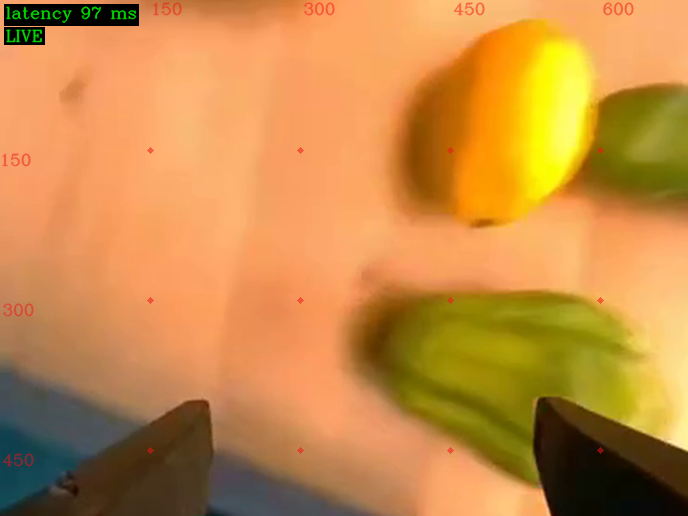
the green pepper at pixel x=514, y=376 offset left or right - right by 5.7 cm
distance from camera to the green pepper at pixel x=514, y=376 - 19.9 cm
